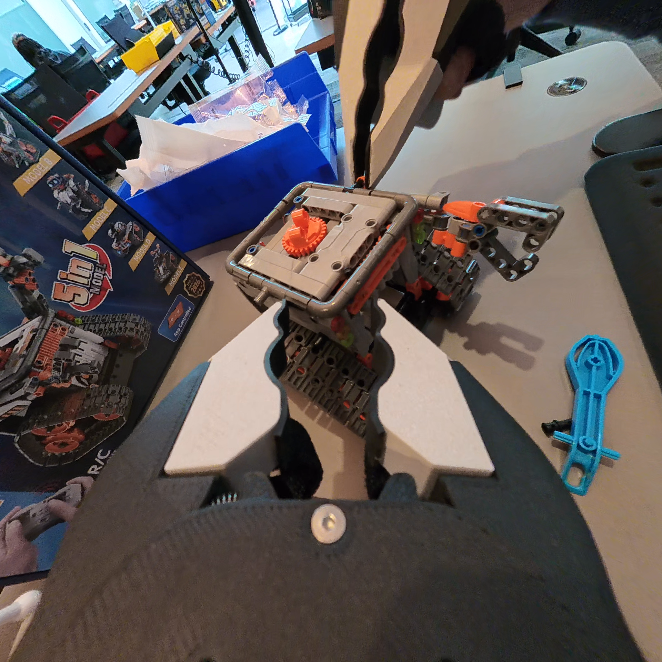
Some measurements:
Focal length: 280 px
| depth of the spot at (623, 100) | 28 cm |
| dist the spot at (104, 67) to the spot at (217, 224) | 531 cm |
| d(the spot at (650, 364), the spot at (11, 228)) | 45 cm |
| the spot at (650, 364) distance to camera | 17 cm |
